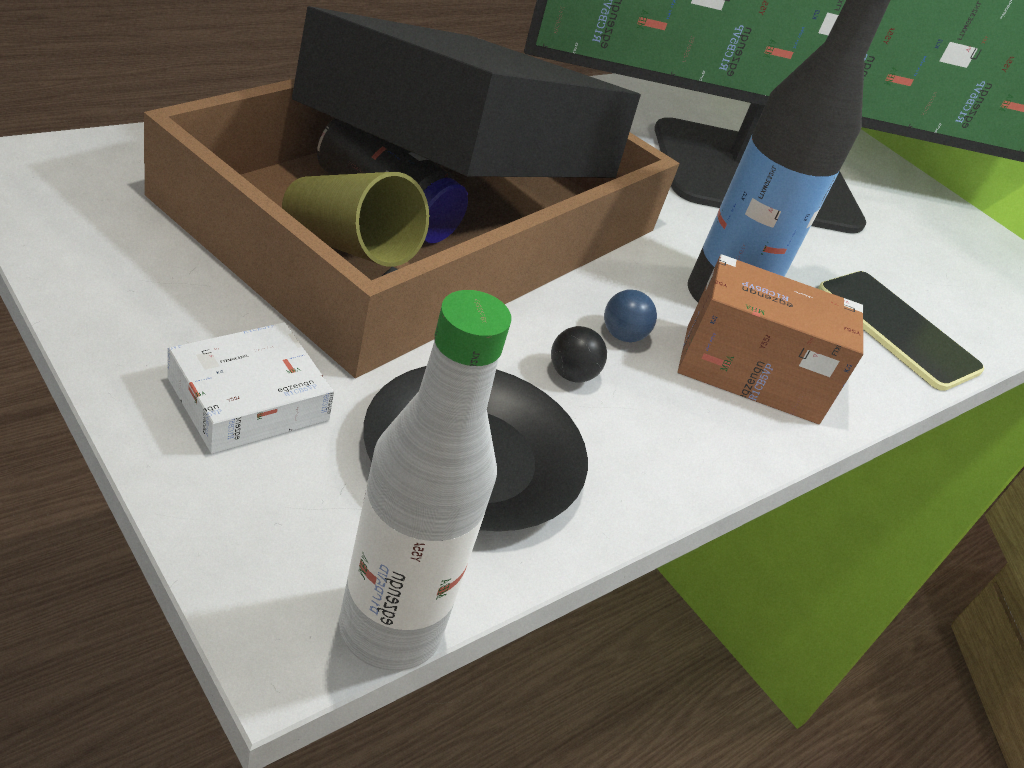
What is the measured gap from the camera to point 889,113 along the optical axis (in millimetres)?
1041

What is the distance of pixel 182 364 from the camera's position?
63.6 centimetres

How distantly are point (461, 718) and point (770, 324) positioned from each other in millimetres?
973

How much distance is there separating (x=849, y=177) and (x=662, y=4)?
1.111ft

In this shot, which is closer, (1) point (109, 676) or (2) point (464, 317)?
(2) point (464, 317)

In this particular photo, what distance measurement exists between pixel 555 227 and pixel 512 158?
0.071 meters

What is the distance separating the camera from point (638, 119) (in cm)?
113.0

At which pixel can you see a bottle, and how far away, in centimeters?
[427,494], 45.0 centimeters

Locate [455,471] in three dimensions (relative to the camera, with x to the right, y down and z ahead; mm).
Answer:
(-26, 40, 448)

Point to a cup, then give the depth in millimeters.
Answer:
(380,216), 783 millimeters

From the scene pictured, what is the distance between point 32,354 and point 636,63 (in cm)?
62.9

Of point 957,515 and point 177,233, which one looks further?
point 957,515

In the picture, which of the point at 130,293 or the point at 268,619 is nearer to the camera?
the point at 268,619

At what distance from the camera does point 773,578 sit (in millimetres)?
1587

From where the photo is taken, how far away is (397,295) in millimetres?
682

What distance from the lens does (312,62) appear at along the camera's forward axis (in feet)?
2.633

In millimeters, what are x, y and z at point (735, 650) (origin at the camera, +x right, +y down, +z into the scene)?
(384, 458, 1701)

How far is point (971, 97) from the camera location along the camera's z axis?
1032 millimetres

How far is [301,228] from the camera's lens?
0.695 metres
